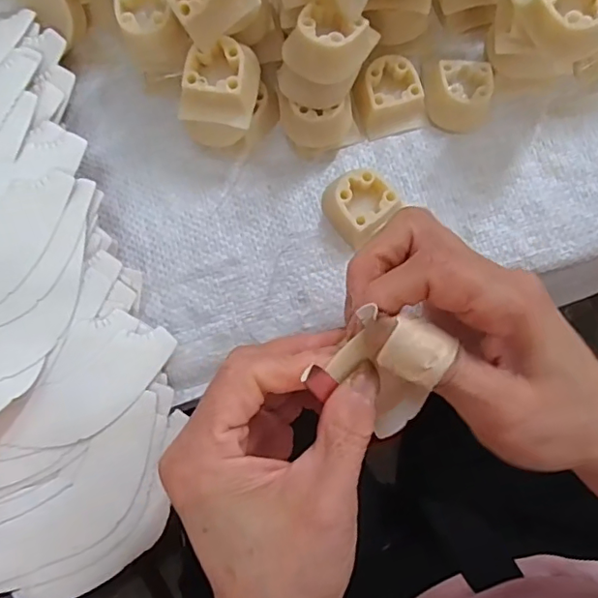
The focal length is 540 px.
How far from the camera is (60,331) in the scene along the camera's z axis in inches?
10.58

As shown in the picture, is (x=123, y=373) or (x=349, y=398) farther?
(x=123, y=373)

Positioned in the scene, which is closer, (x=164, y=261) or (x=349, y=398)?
(x=349, y=398)

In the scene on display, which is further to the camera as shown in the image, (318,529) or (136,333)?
(136,333)

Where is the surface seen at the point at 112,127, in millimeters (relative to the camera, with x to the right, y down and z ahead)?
(-109, -101, 315)

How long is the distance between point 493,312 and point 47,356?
0.21m

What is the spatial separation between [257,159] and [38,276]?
13.3 centimetres

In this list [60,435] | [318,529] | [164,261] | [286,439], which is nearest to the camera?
[318,529]

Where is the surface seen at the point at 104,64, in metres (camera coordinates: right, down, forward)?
(-0.117, -0.141, 0.323)

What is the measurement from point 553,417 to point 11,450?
0.24 m

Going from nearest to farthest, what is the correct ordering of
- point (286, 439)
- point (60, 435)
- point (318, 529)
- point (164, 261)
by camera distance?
point (318, 529) → point (286, 439) → point (60, 435) → point (164, 261)

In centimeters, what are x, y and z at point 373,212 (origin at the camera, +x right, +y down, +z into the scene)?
(3.9, -4.6, 28.7)

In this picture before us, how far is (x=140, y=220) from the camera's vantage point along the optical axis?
30.0cm

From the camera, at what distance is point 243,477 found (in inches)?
7.12

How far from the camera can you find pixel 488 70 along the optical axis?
30.6 centimetres

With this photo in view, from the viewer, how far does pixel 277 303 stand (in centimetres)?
29.0

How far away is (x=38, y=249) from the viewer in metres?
0.27

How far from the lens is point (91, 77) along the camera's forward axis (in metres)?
0.32

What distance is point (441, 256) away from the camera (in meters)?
0.18

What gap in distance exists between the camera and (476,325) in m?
0.18

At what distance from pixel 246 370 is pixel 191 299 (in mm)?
112

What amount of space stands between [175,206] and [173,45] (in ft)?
0.28

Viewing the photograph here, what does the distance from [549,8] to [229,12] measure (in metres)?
0.15
